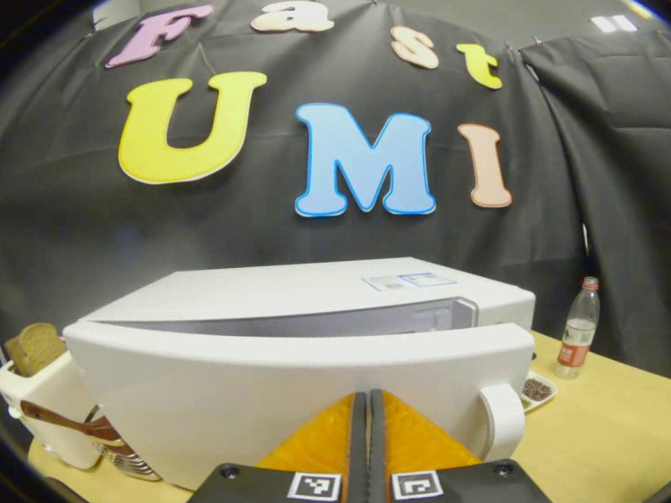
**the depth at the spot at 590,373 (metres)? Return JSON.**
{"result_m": 0.36}

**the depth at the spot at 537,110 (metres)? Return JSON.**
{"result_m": 0.80}

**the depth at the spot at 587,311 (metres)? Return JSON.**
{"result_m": 0.36}

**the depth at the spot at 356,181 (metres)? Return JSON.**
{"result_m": 0.63}

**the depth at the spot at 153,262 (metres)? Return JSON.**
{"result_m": 0.50}

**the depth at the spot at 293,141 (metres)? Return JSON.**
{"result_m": 0.59}

